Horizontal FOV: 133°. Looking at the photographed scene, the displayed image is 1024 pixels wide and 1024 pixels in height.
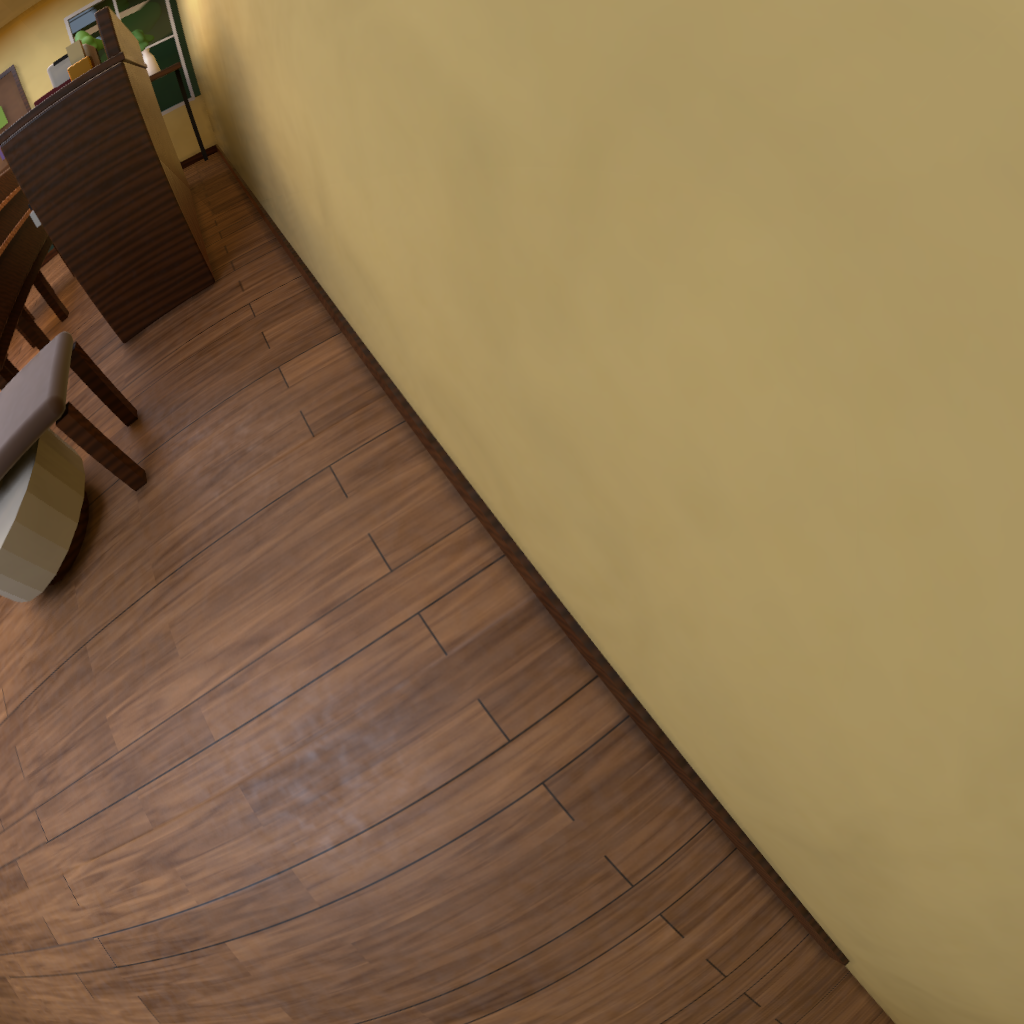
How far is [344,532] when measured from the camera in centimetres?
114.0

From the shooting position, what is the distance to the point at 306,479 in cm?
120.1

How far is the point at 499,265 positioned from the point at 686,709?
75.0 cm

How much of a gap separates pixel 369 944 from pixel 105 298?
2619 millimetres

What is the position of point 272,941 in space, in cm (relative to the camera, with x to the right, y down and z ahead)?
(-64.6, 115.8, 64.4)

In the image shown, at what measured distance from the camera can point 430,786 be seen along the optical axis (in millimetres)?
888

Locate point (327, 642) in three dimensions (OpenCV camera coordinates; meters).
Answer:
(-0.469, 0.332, 1.017)

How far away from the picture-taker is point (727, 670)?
1.630ft

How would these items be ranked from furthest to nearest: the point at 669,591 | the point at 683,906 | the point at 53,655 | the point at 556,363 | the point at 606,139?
the point at 53,655 → the point at 683,906 → the point at 669,591 → the point at 556,363 → the point at 606,139

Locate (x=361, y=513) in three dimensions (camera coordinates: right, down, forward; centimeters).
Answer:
(-41.5, 0.4, 116.4)

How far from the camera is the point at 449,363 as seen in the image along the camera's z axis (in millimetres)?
750

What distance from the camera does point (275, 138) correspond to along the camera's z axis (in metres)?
0.869

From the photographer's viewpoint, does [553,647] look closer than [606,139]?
No

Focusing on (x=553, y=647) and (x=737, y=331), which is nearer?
(x=737, y=331)

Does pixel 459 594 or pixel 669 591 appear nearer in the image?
pixel 669 591

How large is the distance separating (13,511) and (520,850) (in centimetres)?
173.4

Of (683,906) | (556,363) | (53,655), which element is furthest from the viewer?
(53,655)

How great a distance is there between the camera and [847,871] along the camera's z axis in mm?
410

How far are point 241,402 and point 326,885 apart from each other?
1.519 meters

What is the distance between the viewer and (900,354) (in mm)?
156

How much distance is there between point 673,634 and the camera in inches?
22.94

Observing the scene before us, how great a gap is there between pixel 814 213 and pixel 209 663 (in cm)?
140.4

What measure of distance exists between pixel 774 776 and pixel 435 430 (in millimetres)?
1061
